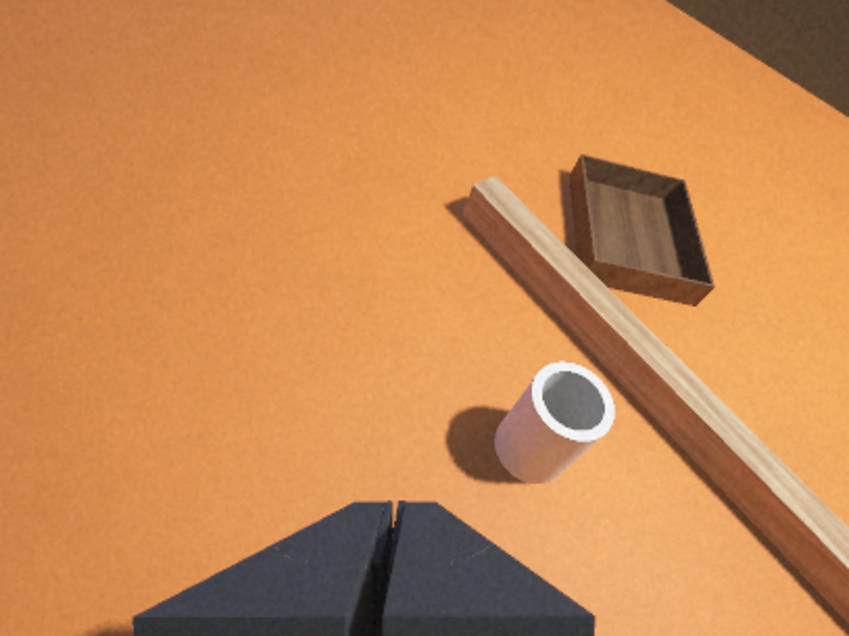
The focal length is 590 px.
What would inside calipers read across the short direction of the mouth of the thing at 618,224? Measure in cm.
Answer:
7 cm
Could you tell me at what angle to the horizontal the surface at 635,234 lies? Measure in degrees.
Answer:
0°
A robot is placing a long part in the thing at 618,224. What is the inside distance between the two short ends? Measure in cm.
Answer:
8 cm
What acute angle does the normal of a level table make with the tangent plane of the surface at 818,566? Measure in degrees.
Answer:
0°
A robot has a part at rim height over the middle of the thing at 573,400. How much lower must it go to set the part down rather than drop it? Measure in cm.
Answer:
4 cm
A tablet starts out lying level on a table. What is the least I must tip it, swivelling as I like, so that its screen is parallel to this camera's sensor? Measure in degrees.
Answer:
38°
